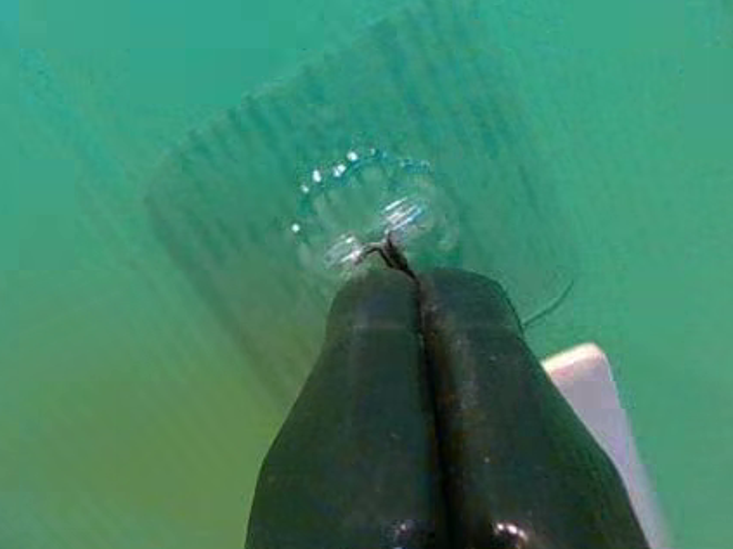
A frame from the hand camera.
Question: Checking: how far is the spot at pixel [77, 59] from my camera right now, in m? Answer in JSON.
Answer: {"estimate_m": 0.089}

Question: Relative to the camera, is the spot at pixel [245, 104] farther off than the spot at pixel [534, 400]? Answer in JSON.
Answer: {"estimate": true}

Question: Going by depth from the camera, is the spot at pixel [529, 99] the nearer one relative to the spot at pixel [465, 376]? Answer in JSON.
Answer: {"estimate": false}

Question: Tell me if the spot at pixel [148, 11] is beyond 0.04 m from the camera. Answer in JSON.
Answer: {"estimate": true}

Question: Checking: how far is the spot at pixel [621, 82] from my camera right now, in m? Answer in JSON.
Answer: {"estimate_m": 0.108}

